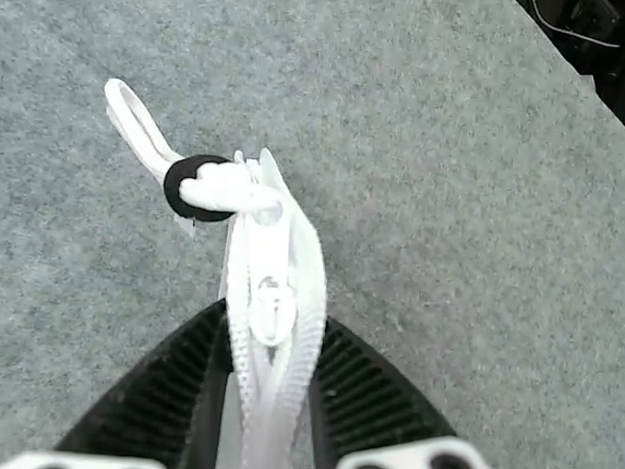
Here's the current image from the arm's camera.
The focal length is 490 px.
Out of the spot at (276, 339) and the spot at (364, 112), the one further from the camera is the spot at (364, 112).
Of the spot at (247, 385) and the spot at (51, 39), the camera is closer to the spot at (247, 385).
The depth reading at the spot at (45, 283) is 0.269 metres.
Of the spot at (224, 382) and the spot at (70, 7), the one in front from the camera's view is the spot at (224, 382).
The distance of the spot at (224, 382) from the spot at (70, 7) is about 0.274 metres.
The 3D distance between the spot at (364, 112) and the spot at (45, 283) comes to 0.242 metres.
